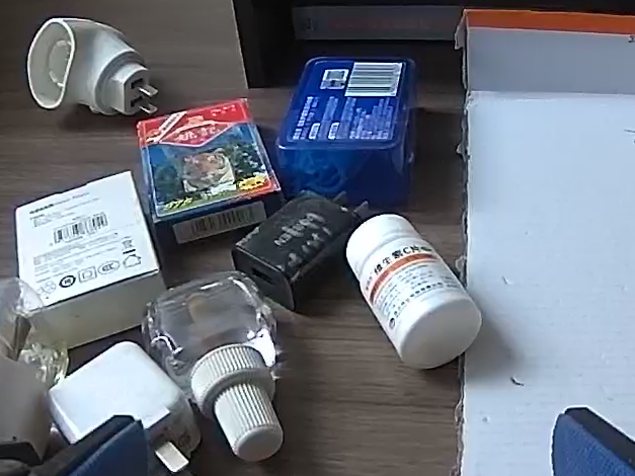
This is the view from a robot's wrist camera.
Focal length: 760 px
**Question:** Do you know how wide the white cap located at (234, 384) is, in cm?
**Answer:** 2.4 centimeters

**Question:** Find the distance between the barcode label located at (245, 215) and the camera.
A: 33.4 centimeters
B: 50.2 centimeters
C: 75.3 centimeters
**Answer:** A: 33.4 centimeters

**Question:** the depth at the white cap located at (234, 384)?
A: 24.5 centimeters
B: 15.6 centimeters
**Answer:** A: 24.5 centimeters

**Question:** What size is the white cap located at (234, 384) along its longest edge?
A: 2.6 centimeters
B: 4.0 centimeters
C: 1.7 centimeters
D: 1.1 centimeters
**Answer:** B: 4.0 centimeters

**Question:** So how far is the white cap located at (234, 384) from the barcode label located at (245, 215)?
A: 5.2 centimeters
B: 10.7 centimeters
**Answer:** B: 10.7 centimeters

